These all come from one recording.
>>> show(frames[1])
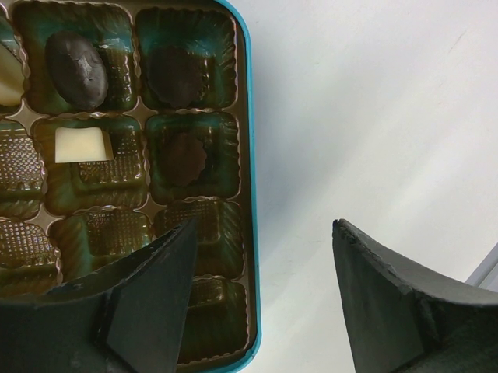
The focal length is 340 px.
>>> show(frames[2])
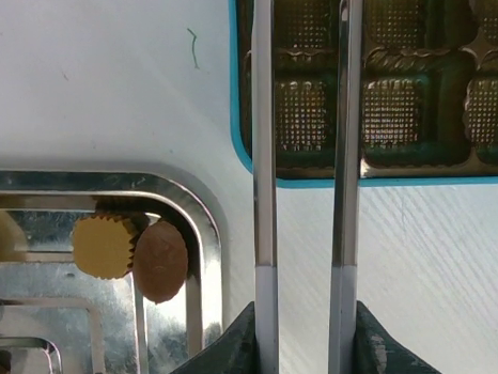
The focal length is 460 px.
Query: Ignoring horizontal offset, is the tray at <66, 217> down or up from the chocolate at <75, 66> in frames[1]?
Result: down
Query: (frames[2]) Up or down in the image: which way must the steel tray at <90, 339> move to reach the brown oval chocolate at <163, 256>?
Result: up
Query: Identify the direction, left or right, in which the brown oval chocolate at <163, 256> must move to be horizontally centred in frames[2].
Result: right
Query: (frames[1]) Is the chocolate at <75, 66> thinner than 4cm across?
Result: yep
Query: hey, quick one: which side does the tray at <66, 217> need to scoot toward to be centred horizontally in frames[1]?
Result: right
